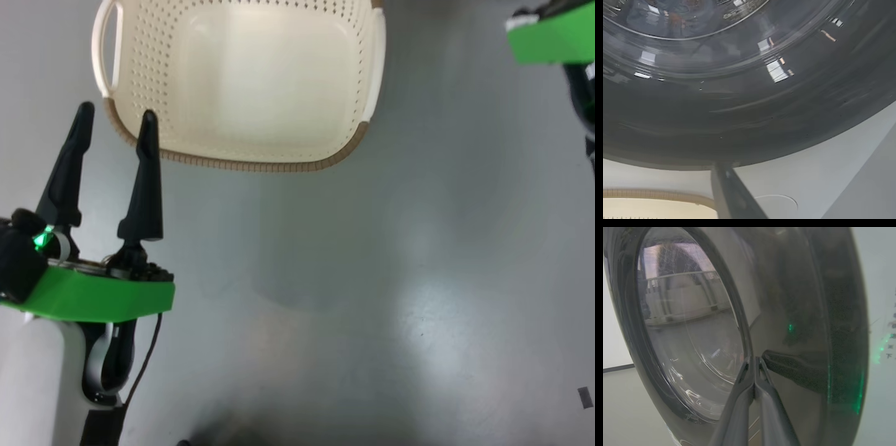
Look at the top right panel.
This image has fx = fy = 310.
camera distance: the spot at pixel column 723, row 154 less than the spot at pixel column 808, row 189?
yes
Of the spot at pixel column 740, row 106 and the spot at pixel column 795, row 175, which sits deeper in the scene?
spot at pixel column 795, row 175
Of the two, the washing machine door at column 658, row 113 and the spot at pixel column 859, row 210, which one is farther back?
spot at pixel column 859, row 210
How far is the spot at pixel column 785, row 41 to the washing machine door at column 658, row 113 (metres)? Leave out the unit.
0.144
